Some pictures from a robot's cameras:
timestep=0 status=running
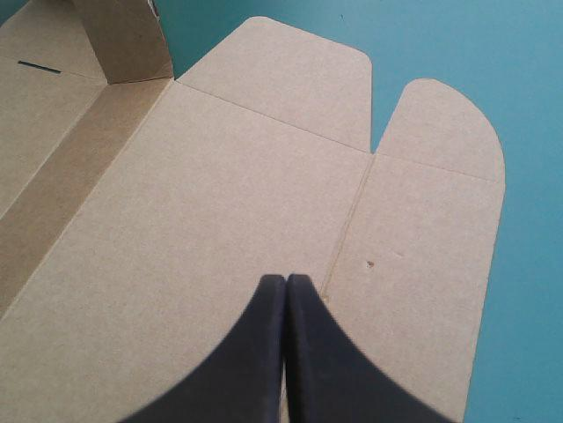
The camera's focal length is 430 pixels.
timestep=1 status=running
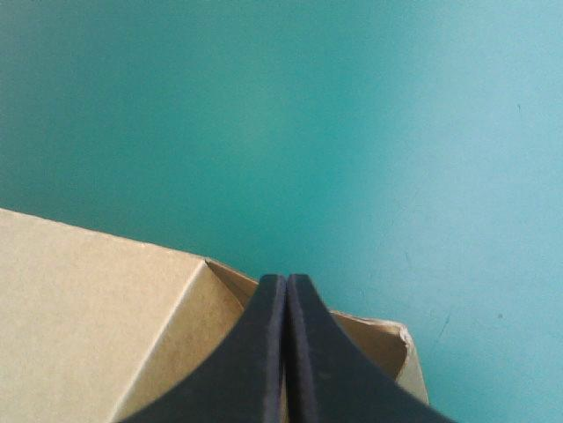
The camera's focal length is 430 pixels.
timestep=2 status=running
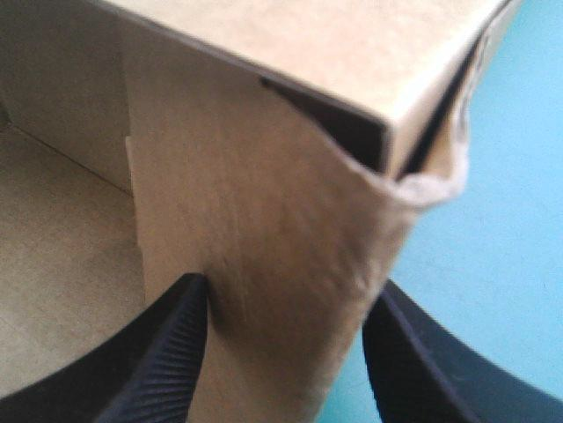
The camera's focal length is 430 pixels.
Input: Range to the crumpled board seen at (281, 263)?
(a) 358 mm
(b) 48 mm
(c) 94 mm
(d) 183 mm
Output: c
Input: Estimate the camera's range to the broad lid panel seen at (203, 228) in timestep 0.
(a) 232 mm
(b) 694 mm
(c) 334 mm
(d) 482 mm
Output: c
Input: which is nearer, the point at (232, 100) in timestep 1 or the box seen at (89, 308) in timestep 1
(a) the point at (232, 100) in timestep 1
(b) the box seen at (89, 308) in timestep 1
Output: b
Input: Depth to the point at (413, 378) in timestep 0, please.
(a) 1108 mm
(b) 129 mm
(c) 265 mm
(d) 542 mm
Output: c
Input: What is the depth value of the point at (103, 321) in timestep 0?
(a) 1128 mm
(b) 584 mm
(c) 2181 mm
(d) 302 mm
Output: d
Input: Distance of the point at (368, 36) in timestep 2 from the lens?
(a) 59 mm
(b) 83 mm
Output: b
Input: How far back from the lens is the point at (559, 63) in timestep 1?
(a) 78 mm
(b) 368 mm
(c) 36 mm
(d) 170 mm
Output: b
